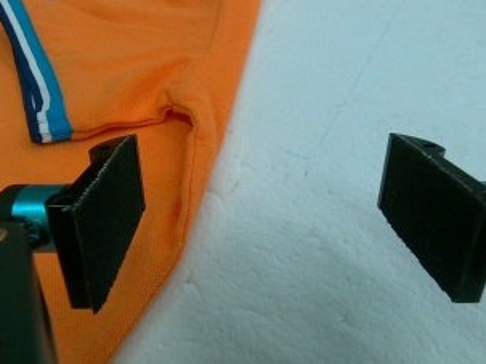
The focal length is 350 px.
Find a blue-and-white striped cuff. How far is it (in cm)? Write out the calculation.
Location: (31, 80)
Endpoints: (18, 72), (49, 62)
Size in pixels = √((49 - 18)² + (72 - 62)²) = 33 px
True size ≈ 1.9 cm
Depth = focal length × true size / size in pixels = 350 × 1.9 / 33 = 20.2 cm
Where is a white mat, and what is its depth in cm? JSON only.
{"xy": [390, 87], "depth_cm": 17.7}
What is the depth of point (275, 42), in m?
0.209
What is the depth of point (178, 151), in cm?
15.6
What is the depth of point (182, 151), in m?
0.156
